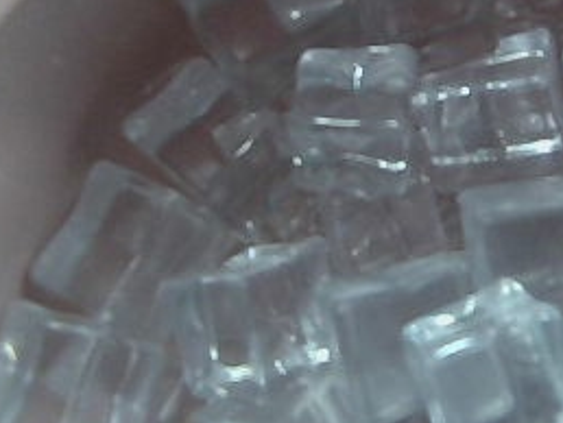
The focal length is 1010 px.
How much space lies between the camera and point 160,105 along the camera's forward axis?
18.1 centimetres

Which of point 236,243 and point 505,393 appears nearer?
point 505,393

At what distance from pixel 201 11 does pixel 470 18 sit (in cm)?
4.5

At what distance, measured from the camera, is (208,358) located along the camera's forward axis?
0.601 feet

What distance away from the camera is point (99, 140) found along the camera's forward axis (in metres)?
0.179

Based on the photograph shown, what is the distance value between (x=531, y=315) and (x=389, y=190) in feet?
0.100

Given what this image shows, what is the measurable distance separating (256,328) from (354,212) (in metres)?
0.028

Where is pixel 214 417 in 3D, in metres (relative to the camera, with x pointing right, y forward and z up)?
(-0.011, 0.185, -0.036)

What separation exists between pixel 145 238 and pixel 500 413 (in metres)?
0.068

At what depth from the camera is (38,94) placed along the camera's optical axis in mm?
151

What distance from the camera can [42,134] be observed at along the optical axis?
0.526ft

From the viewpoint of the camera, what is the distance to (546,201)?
161mm

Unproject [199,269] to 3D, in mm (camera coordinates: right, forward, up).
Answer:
(-14, 184, -10)

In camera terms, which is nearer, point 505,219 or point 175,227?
point 505,219

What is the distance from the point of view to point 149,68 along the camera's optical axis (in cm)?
17.5

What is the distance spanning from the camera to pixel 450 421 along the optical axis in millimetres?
160

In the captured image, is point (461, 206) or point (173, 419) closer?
point (461, 206)

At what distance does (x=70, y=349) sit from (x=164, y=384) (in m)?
0.017

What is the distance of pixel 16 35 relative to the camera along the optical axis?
0.132m

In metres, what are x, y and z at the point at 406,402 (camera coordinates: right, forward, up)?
(0.021, 0.168, -0.031)
